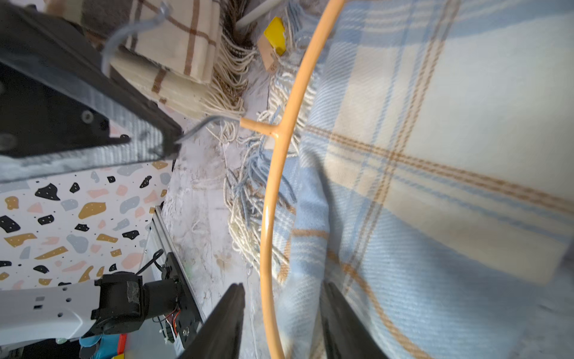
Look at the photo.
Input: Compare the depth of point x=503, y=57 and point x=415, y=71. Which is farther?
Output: point x=415, y=71
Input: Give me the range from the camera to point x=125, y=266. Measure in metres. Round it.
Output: 0.66
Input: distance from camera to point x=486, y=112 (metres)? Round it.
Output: 0.10
